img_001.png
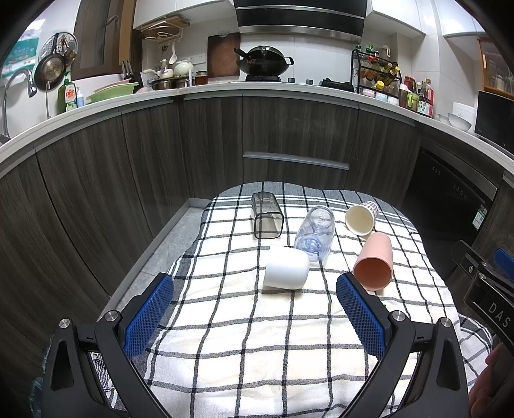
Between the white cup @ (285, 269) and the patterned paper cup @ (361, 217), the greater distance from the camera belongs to the patterned paper cup.
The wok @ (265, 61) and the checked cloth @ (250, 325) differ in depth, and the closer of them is the checked cloth.
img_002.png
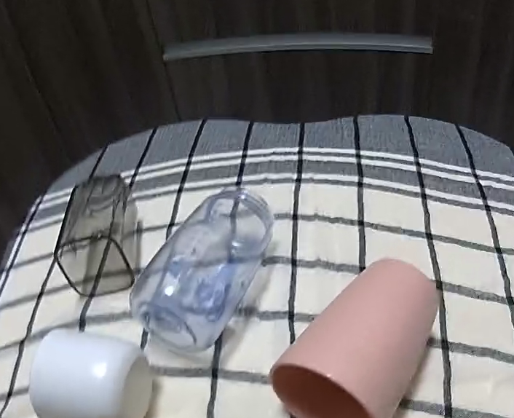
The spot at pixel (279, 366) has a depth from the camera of 23.5 centimeters.
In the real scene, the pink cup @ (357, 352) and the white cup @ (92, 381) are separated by 15.7 centimeters, point to point.
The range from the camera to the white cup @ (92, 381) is 24.2 centimeters.
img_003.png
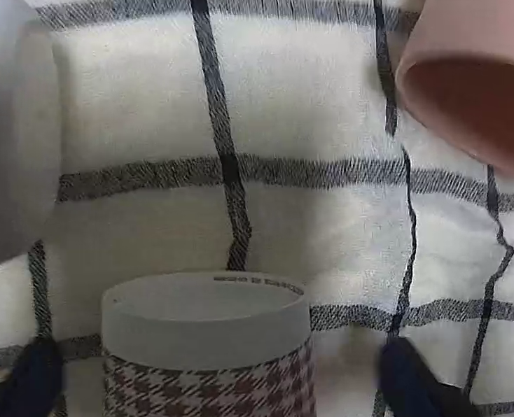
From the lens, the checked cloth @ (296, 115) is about 12.6 centimeters away.
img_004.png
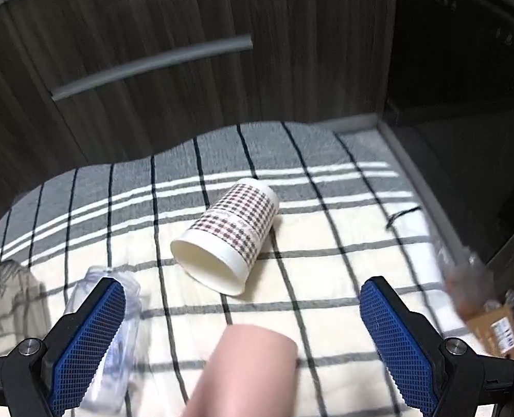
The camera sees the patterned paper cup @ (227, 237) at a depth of 25.2 centimeters.
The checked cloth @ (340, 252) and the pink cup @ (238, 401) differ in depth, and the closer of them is the pink cup.
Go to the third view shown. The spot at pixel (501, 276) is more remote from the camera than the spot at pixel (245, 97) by 3.1 centimeters.
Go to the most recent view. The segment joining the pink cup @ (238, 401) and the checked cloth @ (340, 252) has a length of 17.7 centimeters.
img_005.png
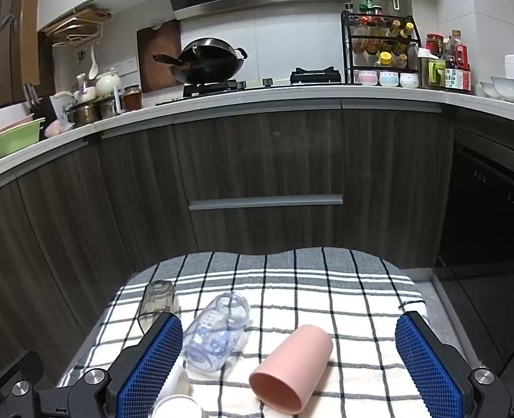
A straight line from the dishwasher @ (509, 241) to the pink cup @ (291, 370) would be 65.2 centimeters long.
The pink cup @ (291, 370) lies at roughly 28.8 centimeters from the camera.
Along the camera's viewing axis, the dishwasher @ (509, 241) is 53.3 centimeters out.
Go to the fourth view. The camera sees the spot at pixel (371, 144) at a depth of 103.1 centimeters.
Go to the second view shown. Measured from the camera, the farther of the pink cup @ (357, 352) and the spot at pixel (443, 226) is the spot at pixel (443, 226).
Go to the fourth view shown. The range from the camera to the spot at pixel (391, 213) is 32.0 centimeters.
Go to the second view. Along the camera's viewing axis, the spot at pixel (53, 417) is 24.5 centimeters out.
